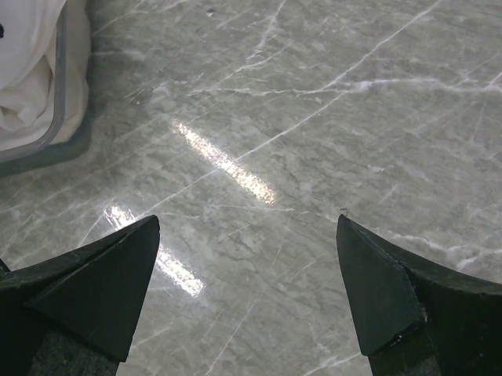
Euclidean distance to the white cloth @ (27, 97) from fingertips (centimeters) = 39.7
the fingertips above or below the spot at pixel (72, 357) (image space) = above
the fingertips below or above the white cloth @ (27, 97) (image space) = below
